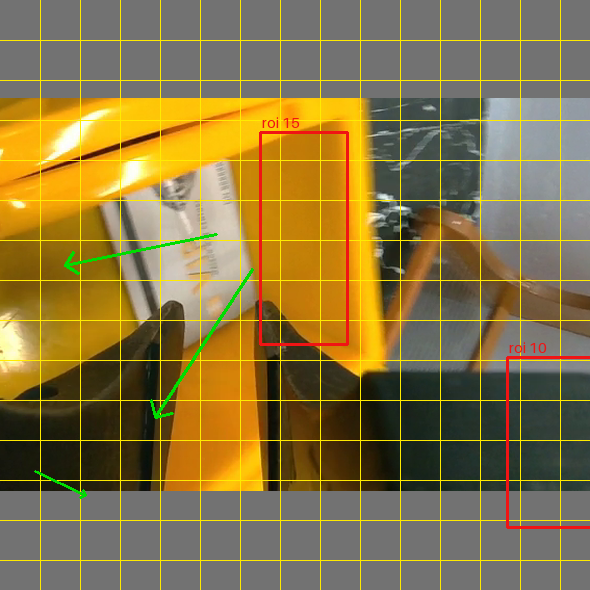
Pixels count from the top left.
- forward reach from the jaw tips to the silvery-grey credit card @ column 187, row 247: 5 cm
